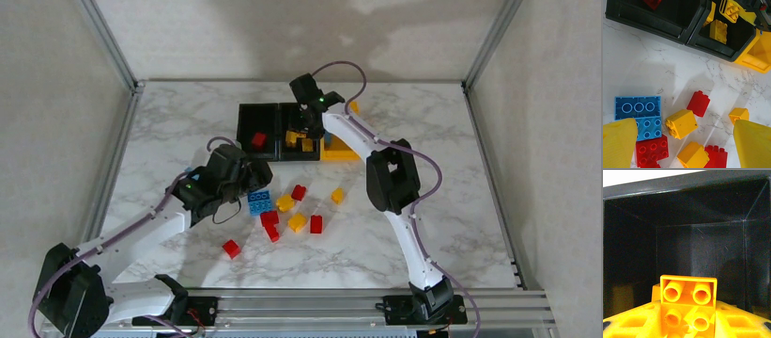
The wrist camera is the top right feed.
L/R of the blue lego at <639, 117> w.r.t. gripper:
left
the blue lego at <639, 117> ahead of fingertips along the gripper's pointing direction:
2.9 in
